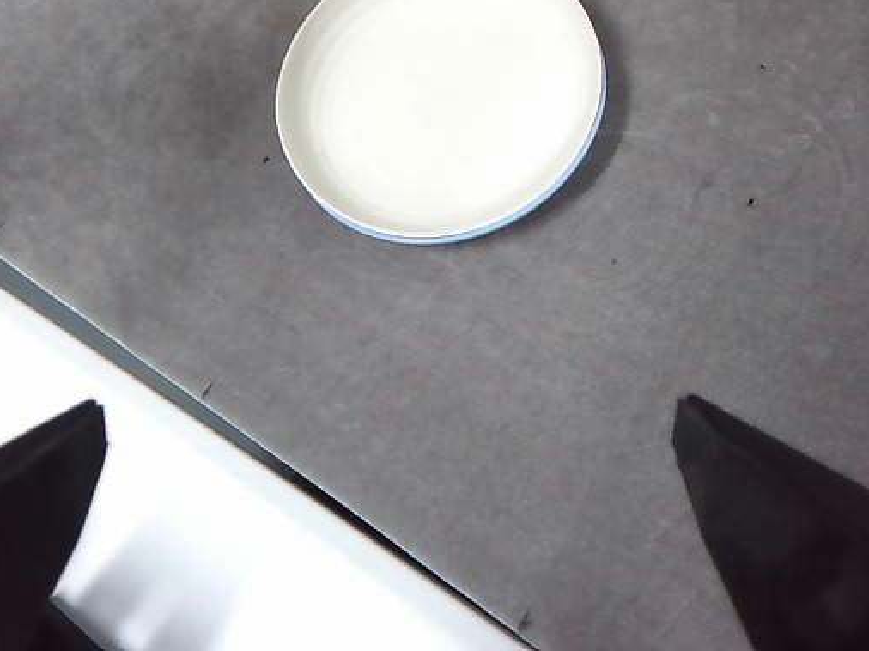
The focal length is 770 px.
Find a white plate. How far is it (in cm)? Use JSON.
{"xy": [442, 79], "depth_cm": 50.0}
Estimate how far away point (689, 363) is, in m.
0.397
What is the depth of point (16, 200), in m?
0.567
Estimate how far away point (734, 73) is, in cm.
45.6
